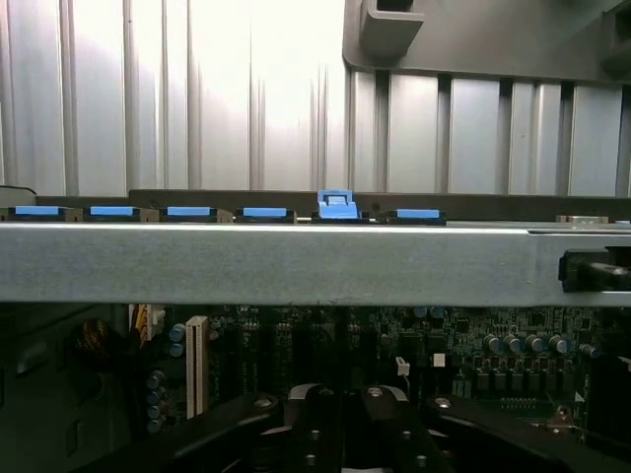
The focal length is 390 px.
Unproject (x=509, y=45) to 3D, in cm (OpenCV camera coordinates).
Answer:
(12.1, -12.2, 23.9)

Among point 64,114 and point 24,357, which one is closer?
point 24,357

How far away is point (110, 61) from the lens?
0.242 m

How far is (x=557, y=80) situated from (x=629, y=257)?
0.691 ft

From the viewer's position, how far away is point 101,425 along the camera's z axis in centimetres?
20.2

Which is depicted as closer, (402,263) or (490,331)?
(402,263)

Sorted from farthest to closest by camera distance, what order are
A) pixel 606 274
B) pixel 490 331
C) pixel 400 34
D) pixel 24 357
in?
pixel 490 331, pixel 400 34, pixel 24 357, pixel 606 274

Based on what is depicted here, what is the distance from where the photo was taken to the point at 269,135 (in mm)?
246

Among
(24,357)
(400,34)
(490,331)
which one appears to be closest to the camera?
(24,357)

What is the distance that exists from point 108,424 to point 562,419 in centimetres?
26.8

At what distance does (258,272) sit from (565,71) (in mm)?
259

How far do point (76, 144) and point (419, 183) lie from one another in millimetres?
220

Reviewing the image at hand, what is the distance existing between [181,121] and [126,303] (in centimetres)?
19.0

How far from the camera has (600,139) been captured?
0.246m

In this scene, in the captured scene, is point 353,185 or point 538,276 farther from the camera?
point 353,185

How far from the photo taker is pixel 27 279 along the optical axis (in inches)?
3.20

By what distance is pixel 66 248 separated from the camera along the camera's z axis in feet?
0.266

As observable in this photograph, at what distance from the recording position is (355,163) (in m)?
0.247

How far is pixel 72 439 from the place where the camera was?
0.583ft

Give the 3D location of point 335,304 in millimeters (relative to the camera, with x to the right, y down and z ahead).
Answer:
(5, 13, 83)

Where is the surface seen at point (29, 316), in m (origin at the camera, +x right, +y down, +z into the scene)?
(-0.111, 0.029, 0.149)

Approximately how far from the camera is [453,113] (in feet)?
0.805

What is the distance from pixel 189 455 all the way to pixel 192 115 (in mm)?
212
